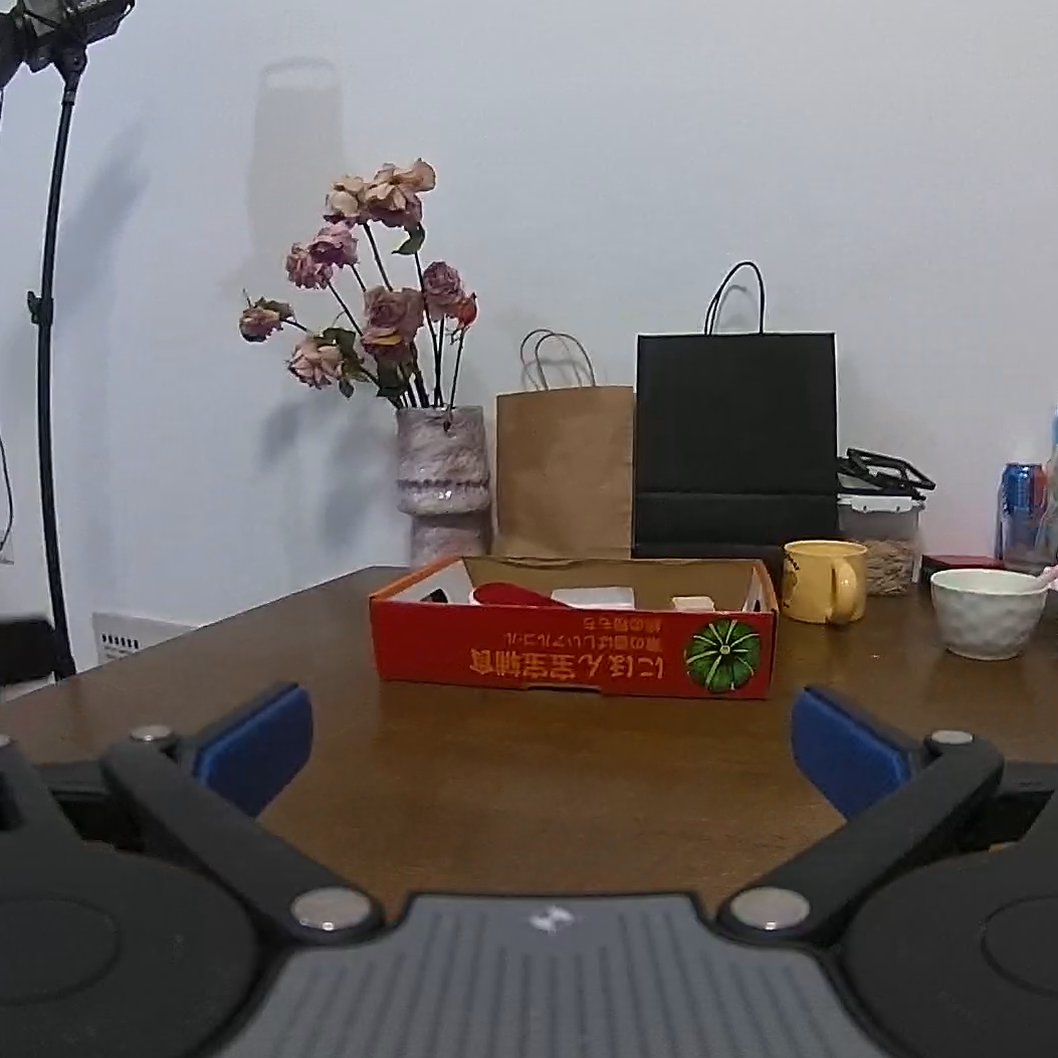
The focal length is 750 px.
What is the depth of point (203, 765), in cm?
8.8
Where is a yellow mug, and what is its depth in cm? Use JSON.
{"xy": [825, 580], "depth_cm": 75.7}
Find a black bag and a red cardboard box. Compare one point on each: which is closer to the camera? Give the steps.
Black bag: pixel (736, 442), depth ≈ 90.5 cm
Red cardboard box: pixel (574, 658), depth ≈ 57.8 cm
Depths: 57.8 < 90.5
Closer: red cardboard box
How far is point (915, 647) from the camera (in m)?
0.66
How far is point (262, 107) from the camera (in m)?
1.18
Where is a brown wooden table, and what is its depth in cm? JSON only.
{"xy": [554, 774], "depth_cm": 44.5}
